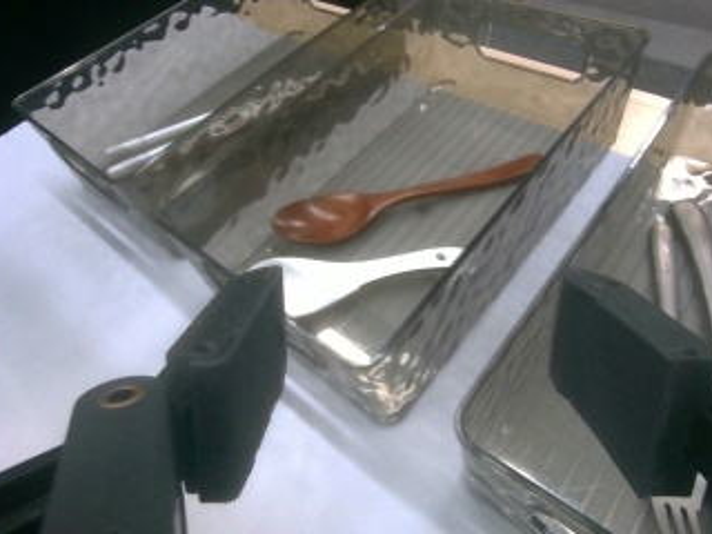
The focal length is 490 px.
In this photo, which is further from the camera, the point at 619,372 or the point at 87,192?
the point at 87,192

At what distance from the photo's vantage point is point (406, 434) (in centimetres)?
24.0

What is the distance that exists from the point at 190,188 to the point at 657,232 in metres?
0.267

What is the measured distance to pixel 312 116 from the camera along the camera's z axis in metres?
0.313

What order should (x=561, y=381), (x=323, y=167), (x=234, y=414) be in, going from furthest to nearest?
(x=323, y=167)
(x=561, y=381)
(x=234, y=414)

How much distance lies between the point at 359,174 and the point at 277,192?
0.213 feet

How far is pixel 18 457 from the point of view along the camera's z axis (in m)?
0.273

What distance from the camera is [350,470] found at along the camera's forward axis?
23.5cm

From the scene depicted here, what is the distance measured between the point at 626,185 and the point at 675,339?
180 millimetres

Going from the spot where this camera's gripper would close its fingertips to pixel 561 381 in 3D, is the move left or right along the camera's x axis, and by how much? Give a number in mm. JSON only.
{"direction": "right", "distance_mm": 27}

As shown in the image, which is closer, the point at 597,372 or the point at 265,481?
the point at 597,372

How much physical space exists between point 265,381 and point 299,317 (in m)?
0.192

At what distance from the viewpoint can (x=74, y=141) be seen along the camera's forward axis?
0.389 m

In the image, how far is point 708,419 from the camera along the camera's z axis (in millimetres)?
65

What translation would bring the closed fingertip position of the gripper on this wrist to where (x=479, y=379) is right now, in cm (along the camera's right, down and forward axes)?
(3.1, 3.4, 5.9)

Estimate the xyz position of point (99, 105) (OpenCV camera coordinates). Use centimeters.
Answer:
(-20.4, -12.8, 39.0)

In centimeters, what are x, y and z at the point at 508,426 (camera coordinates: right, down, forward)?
(7.4, 7.7, 23.1)

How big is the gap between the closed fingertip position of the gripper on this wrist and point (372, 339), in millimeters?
164

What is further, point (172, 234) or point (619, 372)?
point (172, 234)

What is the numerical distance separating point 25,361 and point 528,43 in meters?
0.391

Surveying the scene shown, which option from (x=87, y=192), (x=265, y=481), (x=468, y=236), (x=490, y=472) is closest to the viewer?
(x=490, y=472)

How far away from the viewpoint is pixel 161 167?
28.9cm

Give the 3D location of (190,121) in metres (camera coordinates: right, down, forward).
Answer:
(-0.143, -0.126, 0.422)

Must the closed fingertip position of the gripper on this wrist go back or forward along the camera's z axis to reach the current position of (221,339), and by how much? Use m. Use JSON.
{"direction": "back", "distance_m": 0.041}

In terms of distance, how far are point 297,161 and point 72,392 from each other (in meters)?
0.195

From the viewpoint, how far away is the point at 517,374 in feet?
0.685

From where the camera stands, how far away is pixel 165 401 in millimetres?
65
